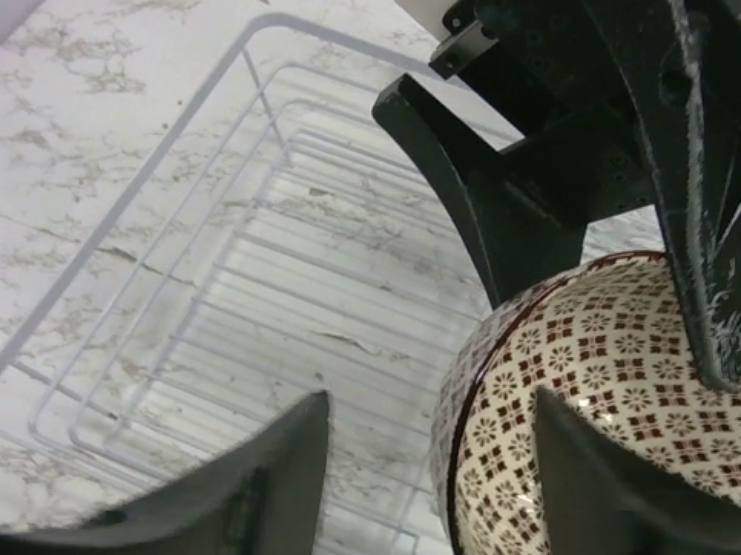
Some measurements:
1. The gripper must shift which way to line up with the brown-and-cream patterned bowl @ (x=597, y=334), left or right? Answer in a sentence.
To reach the brown-and-cream patterned bowl @ (x=597, y=334), the hand has to go right.
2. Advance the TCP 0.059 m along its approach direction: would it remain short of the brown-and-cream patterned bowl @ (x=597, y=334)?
no
